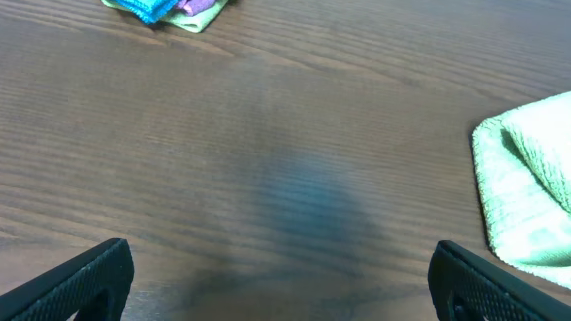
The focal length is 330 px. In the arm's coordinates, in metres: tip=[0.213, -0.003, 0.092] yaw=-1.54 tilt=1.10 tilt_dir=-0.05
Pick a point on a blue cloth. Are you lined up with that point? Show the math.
Blue cloth: at (150, 6)
Where the gripper would land, going straight down: (247, 313)
Offset right in the image ≈ -0.095 m
Offset up in the image ≈ 0.212 m
Image right, in the arm's axes = (cos(yaw), sin(yaw)) = (cos(-1.54), sin(-1.54)) = (0.031, -1.000)
Image up, in the arm's axes = (-sin(yaw), cos(yaw)) = (1.000, 0.031)
Move = offset right × image right + offset up × image up = -0.095 × (0.031, -1.000) + 0.212 × (1.000, 0.031) = (0.209, 0.102) m
New position = tip + move = (0.213, -0.003) + (0.209, 0.102) = (0.422, 0.099) m
Length of the move = √(0.209² + 0.102²) = 0.233 m
Lined up (within 0.02 m)? 0.233 ≥ 0.02, so no
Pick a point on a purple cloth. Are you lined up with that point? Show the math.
Purple cloth: at (197, 1)
Where the gripper would land, going straight down: (247, 313)
Offset right in the image ≈ -0.062 m
Offset up in the image ≈ 0.247 m
Image right, in the arm's axes = (cos(yaw), sin(yaw)) = (cos(-1.54), sin(-1.54)) = (0.031, -1.000)
Image up, in the arm's axes = (-sin(yaw), cos(yaw)) = (1.000, 0.031)
Move = offset right × image right + offset up × image up = -0.062 × (0.031, -1.000) + 0.247 × (1.000, 0.031) = (0.245, 0.070) m
New position = tip + move = (0.213, -0.003) + (0.245, 0.070) = (0.458, 0.067) m
Length of the move = √(0.245² + 0.070²) = 0.255 m
Lined up (within 0.02 m)? 0.255 ≥ 0.02, so no
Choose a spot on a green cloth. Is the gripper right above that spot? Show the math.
Green cloth: at (532, 142)
Where the gripper would land, going straight down: (247, 313)
Offset right in the image ≈ 0.218 m
Offset up in the image ≈ 0.123 m
Image right, in the arm's axes = (cos(yaw), sin(yaw)) = (cos(-1.54), sin(-1.54)) = (0.031, -1.000)
Image up, in the arm's axes = (-sin(yaw), cos(yaw)) = (1.000, 0.031)
Move = offset right × image right + offset up × image up = 0.218 × (0.031, -1.000) + 0.123 × (1.000, 0.031) = (0.130, -0.214) m
New position = tip + move = (0.213, -0.003) + (0.130, -0.214) = (0.343, -0.217) m
Length of the move = √(0.130² + (-0.214)²) = 0.250 m
Lined up (within 0.02 m)? 0.250 ≥ 0.02, so no
